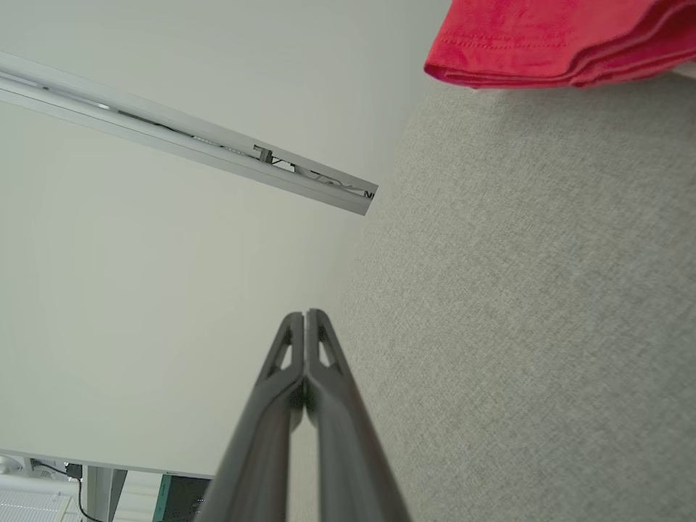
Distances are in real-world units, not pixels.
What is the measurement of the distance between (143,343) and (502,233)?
808 mm

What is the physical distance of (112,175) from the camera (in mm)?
571

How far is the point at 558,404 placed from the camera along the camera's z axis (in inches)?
5.98

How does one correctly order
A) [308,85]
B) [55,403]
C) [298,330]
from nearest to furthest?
[298,330] → [308,85] → [55,403]

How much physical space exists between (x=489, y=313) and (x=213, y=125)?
54.3 centimetres

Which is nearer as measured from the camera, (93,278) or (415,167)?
(415,167)

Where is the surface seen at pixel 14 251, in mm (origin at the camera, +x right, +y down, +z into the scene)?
(-636, -17, 594)

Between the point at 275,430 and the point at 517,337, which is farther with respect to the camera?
the point at 517,337

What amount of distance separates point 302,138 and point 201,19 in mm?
233

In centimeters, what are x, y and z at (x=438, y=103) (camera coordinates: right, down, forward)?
(8.0, -14.1, 33.3)

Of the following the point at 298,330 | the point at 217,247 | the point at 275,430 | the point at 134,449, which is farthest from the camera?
the point at 134,449

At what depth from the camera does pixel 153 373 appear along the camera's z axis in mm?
812

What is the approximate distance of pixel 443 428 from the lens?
0.659 feet

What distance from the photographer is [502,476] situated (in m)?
0.162

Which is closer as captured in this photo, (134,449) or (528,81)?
(528,81)

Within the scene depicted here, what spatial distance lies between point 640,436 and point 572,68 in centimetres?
13.3

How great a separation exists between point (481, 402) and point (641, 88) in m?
0.154

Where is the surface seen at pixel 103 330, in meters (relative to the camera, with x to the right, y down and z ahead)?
(-0.540, 0.155, 0.724)

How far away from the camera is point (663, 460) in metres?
0.118

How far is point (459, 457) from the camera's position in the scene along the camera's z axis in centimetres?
18.6

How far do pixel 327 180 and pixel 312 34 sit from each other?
23.8 cm

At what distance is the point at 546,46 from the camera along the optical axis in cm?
16.2

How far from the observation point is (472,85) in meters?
0.194
